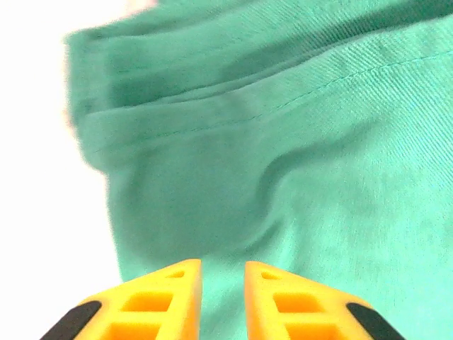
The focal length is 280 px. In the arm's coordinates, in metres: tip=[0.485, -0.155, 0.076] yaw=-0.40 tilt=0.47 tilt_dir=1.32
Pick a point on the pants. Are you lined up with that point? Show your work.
Pants: pixel (283, 163)
Going straight down, the gripper lands at: (231, 240)
Gap right in the image ≈ 0.027 m
Gap up in the image ≈ 0.040 m
Image right, in the arm's axes = (cos(yaw), sin(yaw)) = (cos(-0.40), sin(-0.40)) = (0.921, -0.389)
Image up, in the arm's axes = (-sin(yaw), cos(yaw)) = (0.389, 0.921)
Move = gap right · image right + gap up · image up = 0.027 · (0.921, -0.389) + 0.040 · (0.389, 0.921) = (0.040, 0.026) m
Goal = tip + move = (0.485, -0.155) + (0.040, 0.026) = (0.525, -0.129) m
Distance to move = √(0.040² + 0.026²) = 0.048 m
Lined up (within 0.02 m)? 0.048 ≥ 0.02, so no
